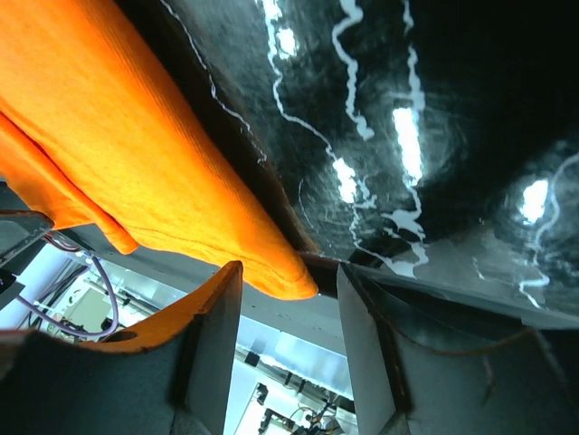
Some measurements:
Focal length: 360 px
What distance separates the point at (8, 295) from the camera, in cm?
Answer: 40.6 cm
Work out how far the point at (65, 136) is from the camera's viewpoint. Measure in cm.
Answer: 13.0 cm
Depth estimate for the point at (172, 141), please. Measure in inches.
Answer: 3.8 in
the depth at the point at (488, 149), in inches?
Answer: 2.5 in
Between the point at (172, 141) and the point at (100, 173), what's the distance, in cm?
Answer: 7.1 cm
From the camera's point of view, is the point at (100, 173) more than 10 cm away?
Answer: Yes
